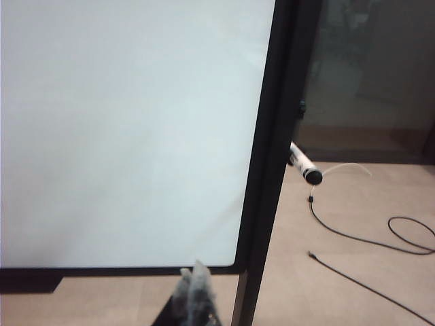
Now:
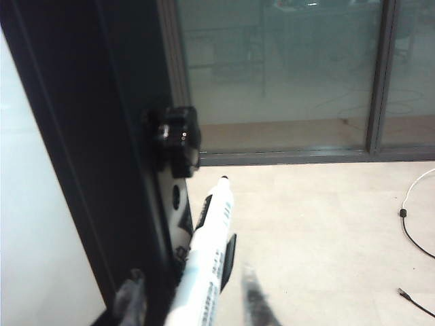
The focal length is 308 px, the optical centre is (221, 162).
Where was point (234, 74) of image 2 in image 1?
hidden
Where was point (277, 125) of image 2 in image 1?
hidden
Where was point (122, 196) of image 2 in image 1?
[288, 117]
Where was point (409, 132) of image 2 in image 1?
[317, 137]
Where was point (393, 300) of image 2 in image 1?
[304, 260]
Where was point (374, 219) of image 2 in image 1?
[290, 203]
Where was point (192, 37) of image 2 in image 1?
hidden
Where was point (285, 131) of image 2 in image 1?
hidden
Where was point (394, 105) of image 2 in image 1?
[307, 115]
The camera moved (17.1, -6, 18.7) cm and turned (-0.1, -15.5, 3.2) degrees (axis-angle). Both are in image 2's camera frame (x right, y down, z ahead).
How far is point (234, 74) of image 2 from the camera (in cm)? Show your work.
Same point in image 1: hidden, so can't triangulate
Depth ≈ 168.1 cm
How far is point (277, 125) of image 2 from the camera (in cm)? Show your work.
Same point in image 1: hidden, so can't triangulate
Depth ≈ 180.4 cm
